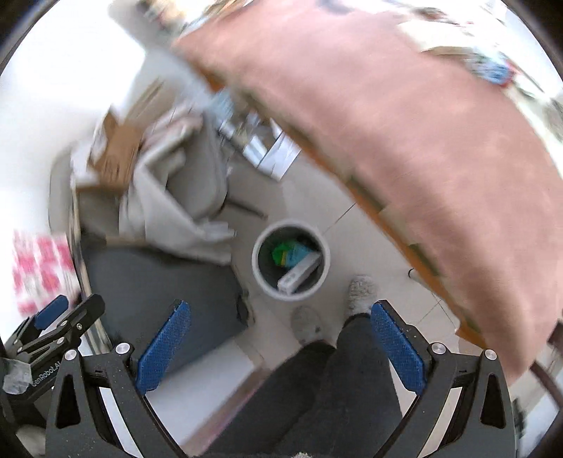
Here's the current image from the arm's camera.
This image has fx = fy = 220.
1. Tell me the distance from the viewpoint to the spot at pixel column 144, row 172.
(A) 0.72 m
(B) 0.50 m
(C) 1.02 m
B
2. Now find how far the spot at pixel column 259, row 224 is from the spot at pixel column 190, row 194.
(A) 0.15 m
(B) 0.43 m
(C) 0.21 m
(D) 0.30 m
B
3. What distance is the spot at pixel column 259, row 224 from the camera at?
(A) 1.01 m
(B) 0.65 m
A
